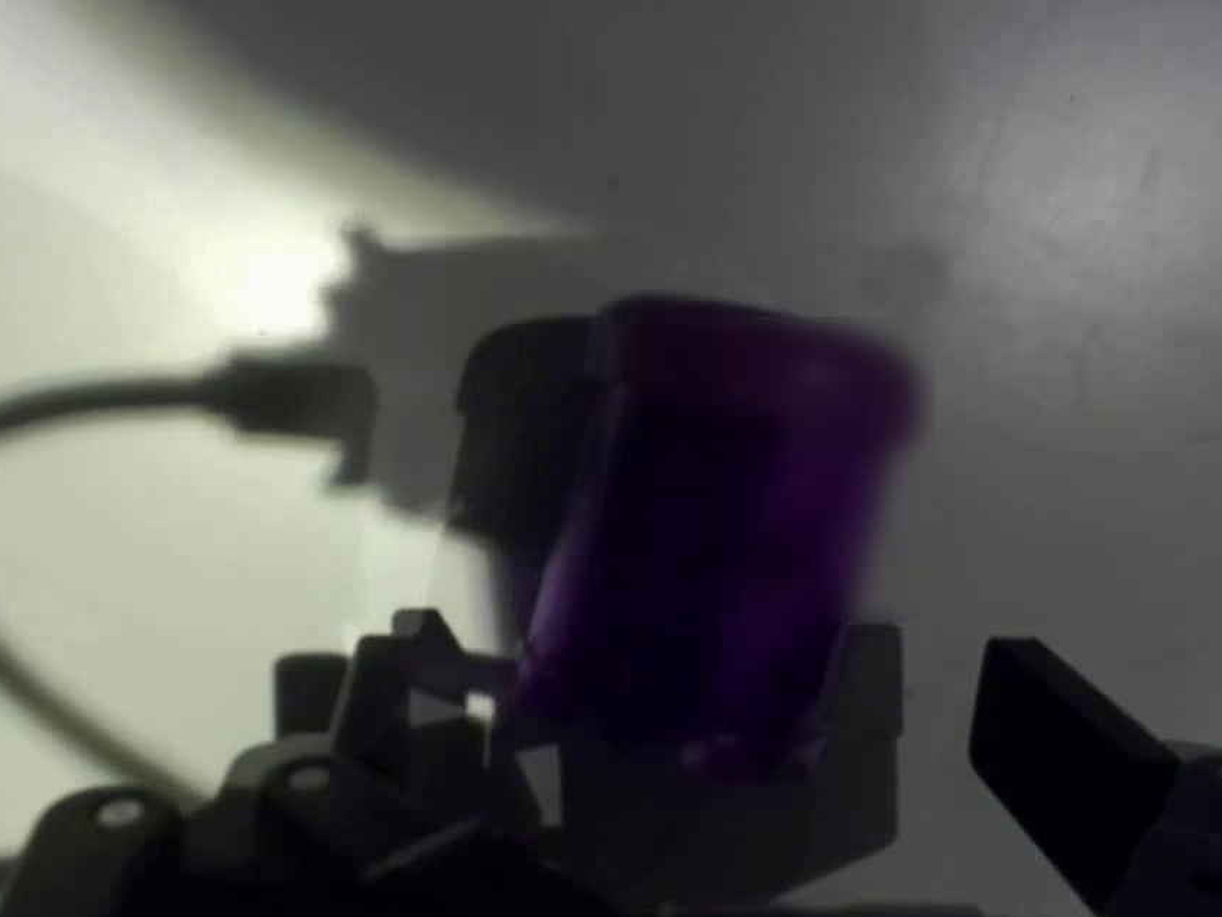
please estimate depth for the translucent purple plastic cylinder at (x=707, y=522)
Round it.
14 cm
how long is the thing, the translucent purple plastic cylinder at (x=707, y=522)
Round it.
6 cm
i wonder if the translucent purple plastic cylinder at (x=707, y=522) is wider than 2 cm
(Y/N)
Y
